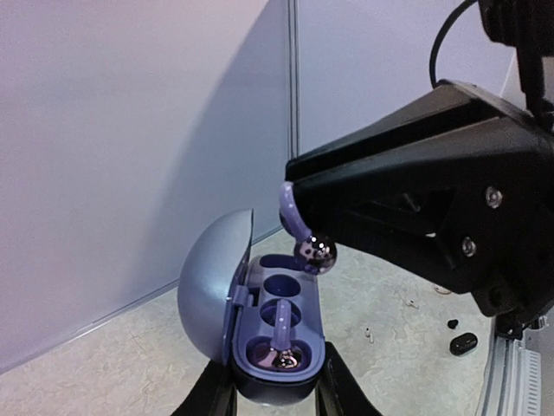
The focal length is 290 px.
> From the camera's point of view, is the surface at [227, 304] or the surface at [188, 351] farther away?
The surface at [188, 351] is the farther one.
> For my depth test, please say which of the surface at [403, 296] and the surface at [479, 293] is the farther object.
That would be the surface at [403, 296].
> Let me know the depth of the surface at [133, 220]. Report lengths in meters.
That's 0.619 meters.
